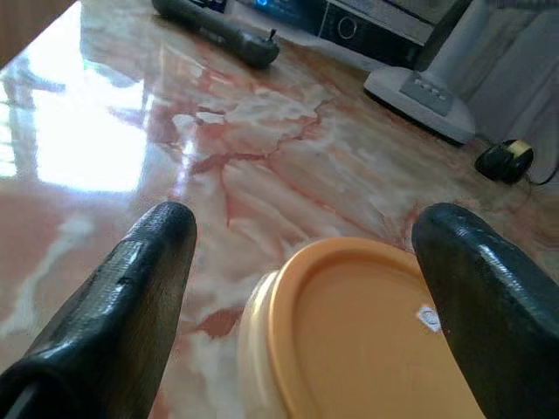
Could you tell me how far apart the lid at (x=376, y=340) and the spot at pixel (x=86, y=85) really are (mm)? Just about 310 mm.
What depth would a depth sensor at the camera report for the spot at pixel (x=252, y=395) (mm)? About 117 mm from the camera.
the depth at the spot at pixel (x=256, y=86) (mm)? Close to 474 mm.
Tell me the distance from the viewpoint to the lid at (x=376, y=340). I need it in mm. Maybe 147 mm.
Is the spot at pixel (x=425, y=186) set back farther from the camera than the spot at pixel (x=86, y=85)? yep
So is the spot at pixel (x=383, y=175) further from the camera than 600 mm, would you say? nope
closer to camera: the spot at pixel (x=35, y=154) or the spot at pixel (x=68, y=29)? The spot at pixel (x=35, y=154).
